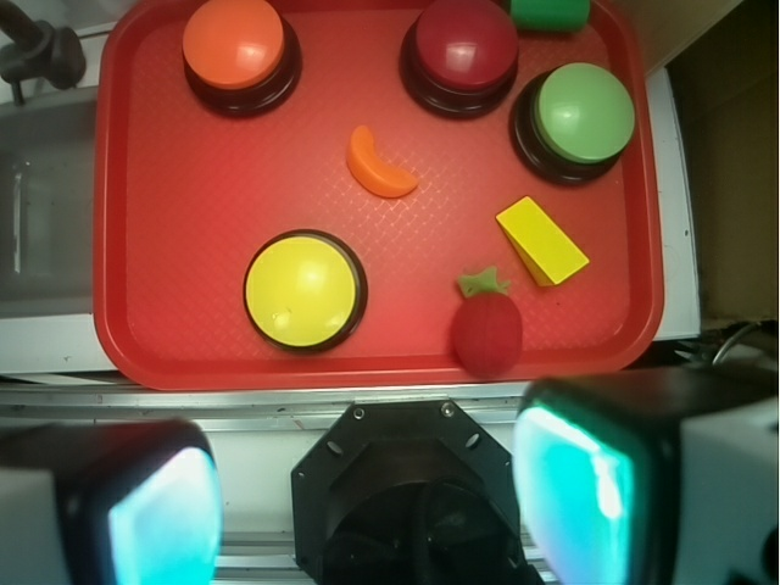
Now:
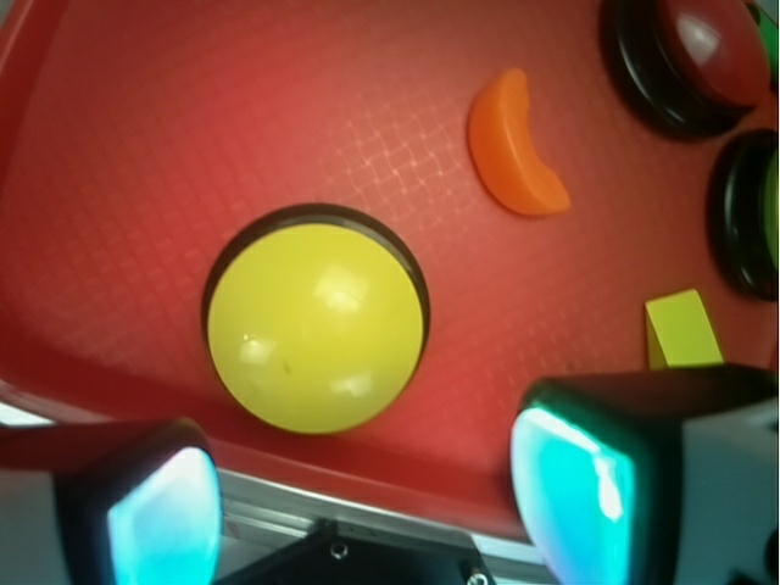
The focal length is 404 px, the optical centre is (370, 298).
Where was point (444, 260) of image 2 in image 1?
[362, 237]
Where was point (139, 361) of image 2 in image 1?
[222, 349]
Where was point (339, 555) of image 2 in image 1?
[359, 416]
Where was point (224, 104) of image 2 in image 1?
[223, 203]
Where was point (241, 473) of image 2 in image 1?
[292, 389]
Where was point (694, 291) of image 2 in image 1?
[527, 198]
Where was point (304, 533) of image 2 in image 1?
[339, 414]
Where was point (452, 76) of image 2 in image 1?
[330, 143]
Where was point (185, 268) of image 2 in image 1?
[231, 292]
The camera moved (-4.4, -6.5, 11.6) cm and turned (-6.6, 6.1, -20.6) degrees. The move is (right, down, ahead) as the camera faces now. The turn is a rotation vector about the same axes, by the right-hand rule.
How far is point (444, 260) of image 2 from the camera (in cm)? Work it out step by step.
Same point in image 1: (362, 237)
Lens distortion: small
With the camera's turn undone = (362, 237) rotated by (6.6, -6.1, 20.6) degrees = (350, 182)
Disparity in x = 350 - 444 = -94 px
Pixels from centre = 350 - 370 = -20 px
Depth = (focal length · move right - pixels from centre · move ahead) / disparity = (404 · (-4.4) - (-20) · 11.6) / (-94) = (-1777.6 - (-232)) / (-94) = -1545.6 / (-94) = 16.4 cm
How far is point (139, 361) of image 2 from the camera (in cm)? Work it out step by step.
Same point in image 1: (222, 349)
Lens distortion: small
With the camera's turn undone = (222, 349) rotated by (6.6, -6.1, 20.6) degrees = (171, 239)
Disparity in y = 239 - 361 = -122 px
Pixels from centre = 239 - 298 = -59 px
Depth = (focal length · move down - pixels from centre · move ahead) / disparity = (404 · (-6.5) - (-59) · 11.6) / (-122) = (-2626 - (-684.4)) / (-122) = -1941.6 / (-122) = 15.9 cm
